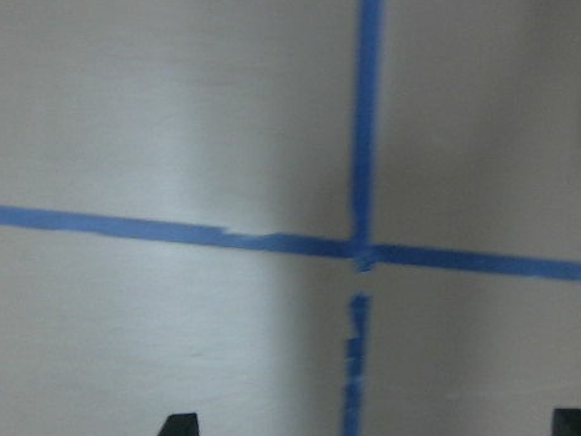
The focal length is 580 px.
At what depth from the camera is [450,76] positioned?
24.8cm

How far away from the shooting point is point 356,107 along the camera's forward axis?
258 mm

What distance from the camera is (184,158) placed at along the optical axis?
10.90 inches

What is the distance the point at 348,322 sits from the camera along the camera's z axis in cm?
29.5

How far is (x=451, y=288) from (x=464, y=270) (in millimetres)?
12

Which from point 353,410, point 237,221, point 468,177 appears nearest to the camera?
point 468,177

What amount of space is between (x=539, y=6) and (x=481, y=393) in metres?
0.192

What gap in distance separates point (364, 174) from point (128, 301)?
0.141m

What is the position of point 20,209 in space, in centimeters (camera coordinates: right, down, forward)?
(-13.4, -0.4, 29.7)

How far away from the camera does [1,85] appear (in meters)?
0.276

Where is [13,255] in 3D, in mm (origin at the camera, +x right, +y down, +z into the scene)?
(-143, 19, 306)

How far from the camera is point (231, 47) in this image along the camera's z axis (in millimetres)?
257

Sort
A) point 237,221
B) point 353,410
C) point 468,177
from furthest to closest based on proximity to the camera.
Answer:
point 353,410, point 237,221, point 468,177

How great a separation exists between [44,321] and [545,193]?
265mm

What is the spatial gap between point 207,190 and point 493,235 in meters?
0.139

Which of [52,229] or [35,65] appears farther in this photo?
[52,229]

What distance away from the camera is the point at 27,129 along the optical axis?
0.282 m

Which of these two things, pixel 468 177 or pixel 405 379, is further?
pixel 405 379

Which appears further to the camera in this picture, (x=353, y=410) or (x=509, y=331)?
(x=353, y=410)

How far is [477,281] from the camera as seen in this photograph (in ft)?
0.914

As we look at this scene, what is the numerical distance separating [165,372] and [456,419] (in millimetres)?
160

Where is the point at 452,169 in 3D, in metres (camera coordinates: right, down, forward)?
(0.075, -0.022, 0.262)

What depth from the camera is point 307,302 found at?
0.294 m
